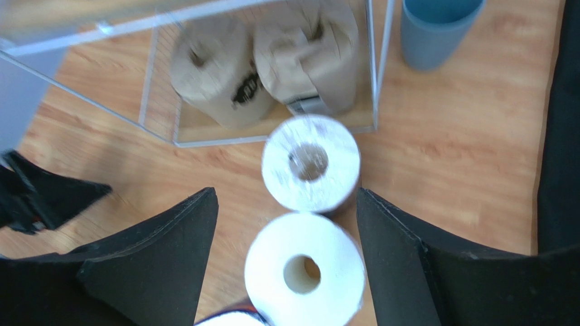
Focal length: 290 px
If you cropped rows off the bottom of the photo one at a time, which of the blue cup or the white roll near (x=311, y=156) would disappear first?
A: the white roll
B: the blue cup
=> A
Should someone behind the camera, looking the same way, grab the blue cup with their right or left hand if they want to reach across their body?
A: left
B: right
=> A
Suppose the blue cup leans over sideways onto the white roll. Which side of the blue cup should be propped, left or right, camera's view?
A: right
B: left
=> B
